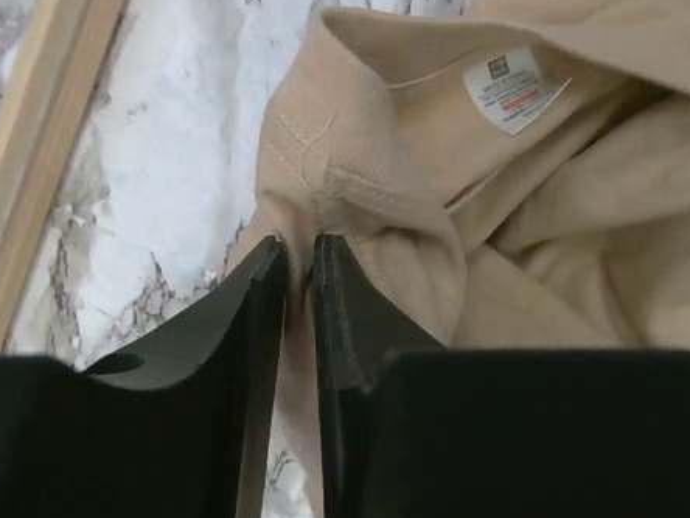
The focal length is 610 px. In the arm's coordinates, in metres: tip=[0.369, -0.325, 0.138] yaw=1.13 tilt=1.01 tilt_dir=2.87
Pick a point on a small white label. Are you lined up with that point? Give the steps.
Small white label: pixel (507, 86)
Spot straight below the gripper: (306, 248)
Offset right in the picture ≈ 0.052 m
Offset up in the picture ≈ 0.049 m
Picture right, in the arm's axes = (cos(yaw), sin(yaw)) = (cos(1.13), sin(1.13)) = (0.427, 0.904)
Picture up, in the arm's axes = (-sin(yaw), cos(yaw)) = (-0.904, 0.427)
Move = offset right * picture right + offset up * picture up = 0.052 * (0.427, 0.904) + 0.049 * (-0.904, 0.427) = (-0.022, 0.068) m
Goal = tip + move = (0.369, -0.325) + (-0.022, 0.068) = (0.347, -0.257) m
Length of the move = sqrt((-0.022)^2 + 0.068^2) = 0.071 m
Lined up (within 0.02 m)? 0.071 >= 0.02, so no
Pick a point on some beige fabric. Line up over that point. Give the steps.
Beige fabric: pixel (631, 220)
Spot straight below the gripper: (306, 248)
Offset right in the picture ≈ 0.089 m
Offset up in the picture ≈ 0.008 m
Picture right, in the arm's axes = (cos(yaw), sin(yaw)) = (cos(1.13), sin(1.13)) = (0.427, 0.904)
Picture up, in the arm's axes = (-sin(yaw), cos(yaw)) = (-0.904, 0.427)
Move = offset right * picture right + offset up * picture up = 0.089 * (0.427, 0.904) + 0.008 * (-0.904, 0.427) = (0.031, 0.084) m
Goal = tip + move = (0.369, -0.325) + (0.031, 0.084) = (0.400, -0.241) m
Length of the move = sqrt(0.031^2 + 0.084^2) = 0.090 m
Lined up to begin with (within 0.02 m)? 0.090 >= 0.02, so no
